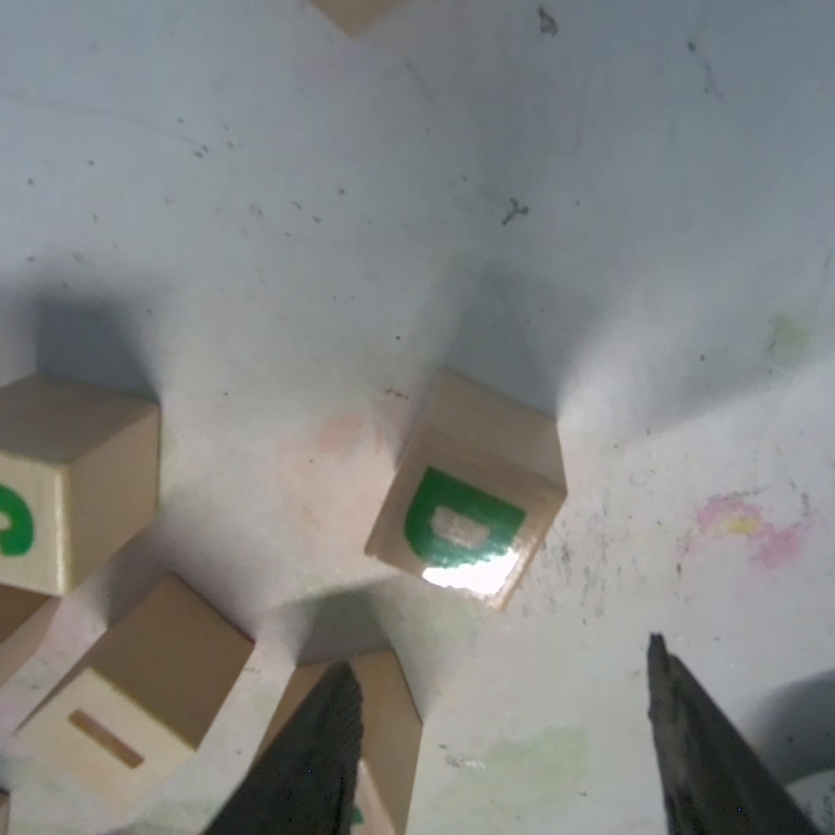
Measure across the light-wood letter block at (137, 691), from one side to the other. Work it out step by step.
Actual size ≈ 3.1 cm
Edges: (90, 649), (199, 745)
Size in pixels = √((199 - 90)² + (745 - 649)²) = 145 px
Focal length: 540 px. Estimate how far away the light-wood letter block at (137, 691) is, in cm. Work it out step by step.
Distance = focal length · actual size / size in pixels = 540 · 3.1 / 145 = 11.5 cm
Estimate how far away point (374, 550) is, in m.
0.10
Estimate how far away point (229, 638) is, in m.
0.14
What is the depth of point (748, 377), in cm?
12.1
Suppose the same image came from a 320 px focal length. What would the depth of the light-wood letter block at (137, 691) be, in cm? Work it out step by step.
Distance = focal length · actual size / size in pixels = 320 · 3.1 / 145 = 6.8 cm
